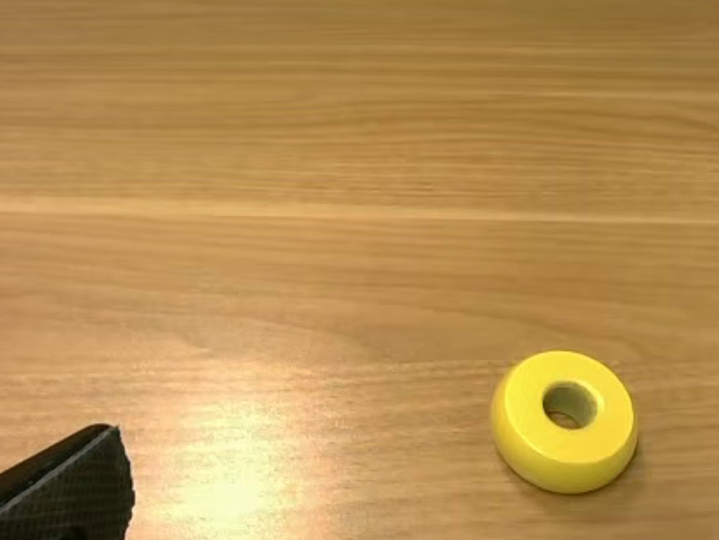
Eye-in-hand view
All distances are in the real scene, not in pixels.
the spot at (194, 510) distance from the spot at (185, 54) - 11.4 in
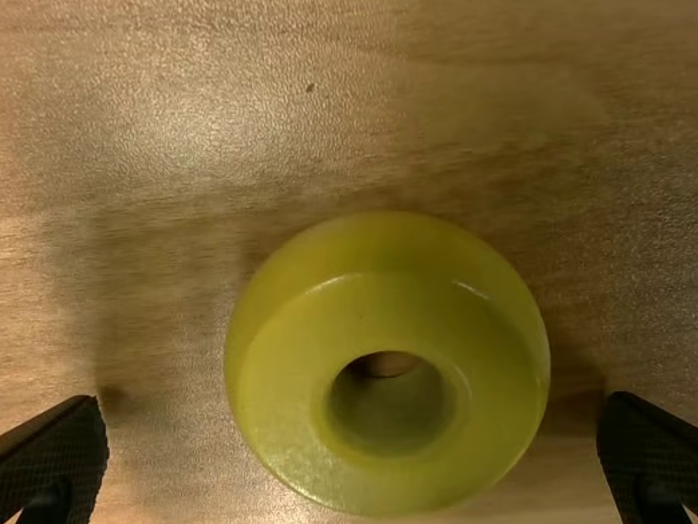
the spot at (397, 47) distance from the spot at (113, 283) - 2.4 in
